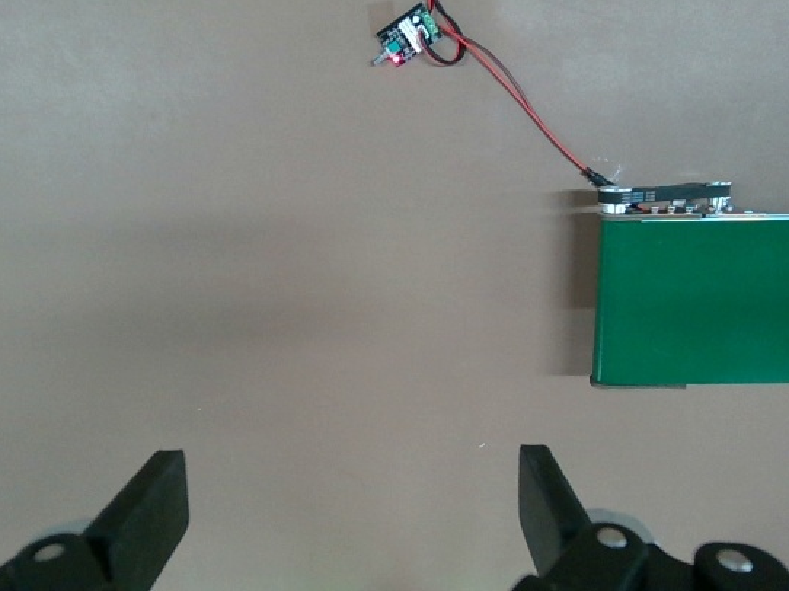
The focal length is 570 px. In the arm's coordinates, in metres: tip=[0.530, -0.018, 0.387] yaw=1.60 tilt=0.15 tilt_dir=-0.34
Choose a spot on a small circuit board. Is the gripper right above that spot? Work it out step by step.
Small circuit board: at (405, 37)
Spot straight below the gripper: (403, 220)
Gap right in the image: about 0.006 m
Gap up in the image: about 0.168 m
Image right, in the arm's axes = (cos(yaw), sin(yaw)) = (cos(1.60), sin(1.60)) = (-0.029, 1.000)
Image up, in the arm's axes = (-sin(yaw), cos(yaw)) = (-1.000, -0.029)
Move = gap right * image right + gap up * image up = 0.006 * (-0.029, 1.000) + 0.168 * (-1.000, -0.029) = (-0.168, 0.001) m
Target = tip + move = (0.530, -0.018) + (-0.168, 0.001) = (0.362, -0.017) m
Distance to move = sqrt((-0.168)^2 + 0.001^2) = 0.168 m
Lined up (within 0.02 m)? 0.168 >= 0.02, so no
